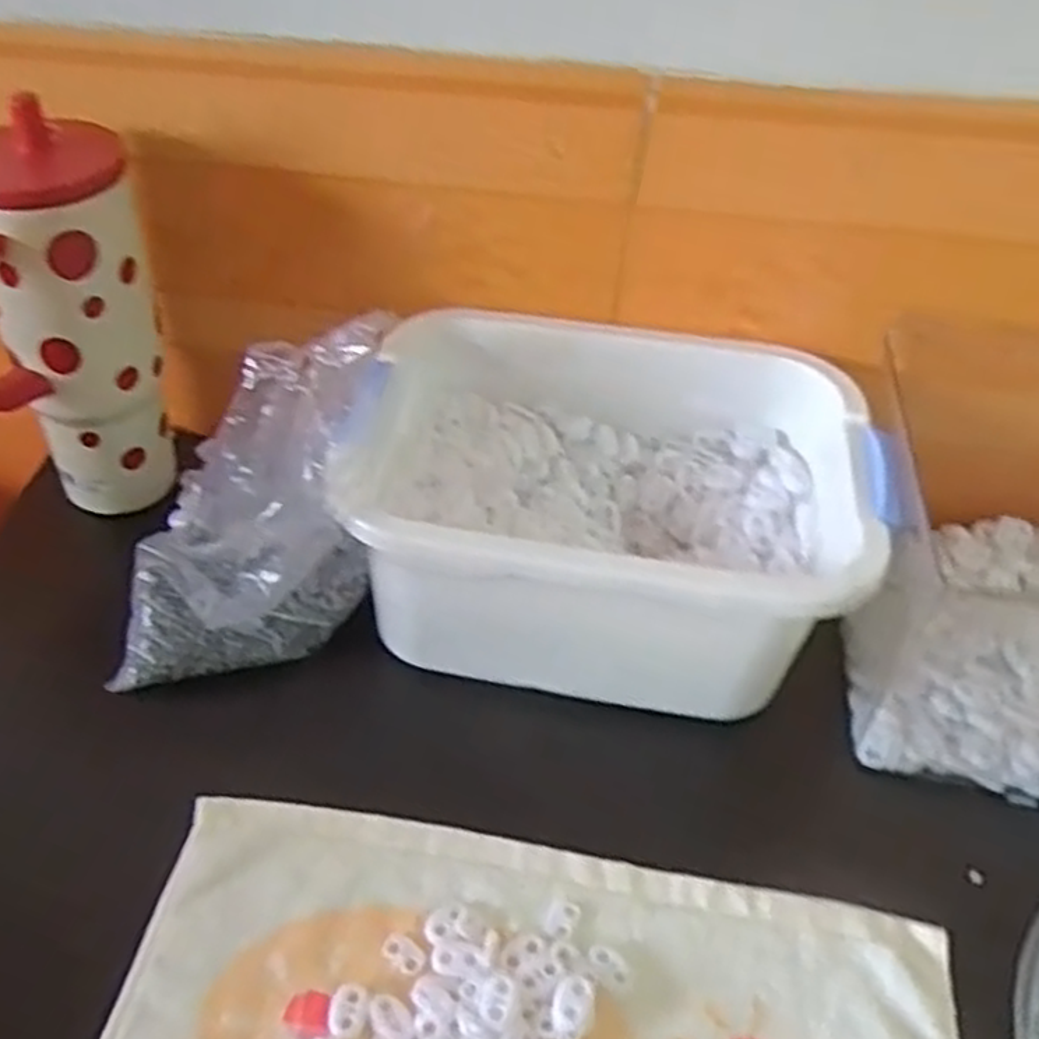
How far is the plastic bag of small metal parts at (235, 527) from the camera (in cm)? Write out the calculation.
Edge pixels: (389, 315), (113, 693)
Physical size ≈ 24.0 cm
Apparent size = √((389 - 113)² + (693 - 315)²) = 468 px
Focal length ≈ 990 px
Distance from the camera = focal length × physical size / apparent size = 990 × 24.0 / 468 = 50.8 cm
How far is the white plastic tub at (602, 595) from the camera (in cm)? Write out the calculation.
Edge pixels: (326, 481), (892, 550)
Physical size ≈ 30.2 cm
Apparent size = √((892 - 326)² + (550 - 481)²) = 570 px
Distance from the camera = focal length × physical size / apparent size = 990 × 30.2 / 570 = 52.5 cm
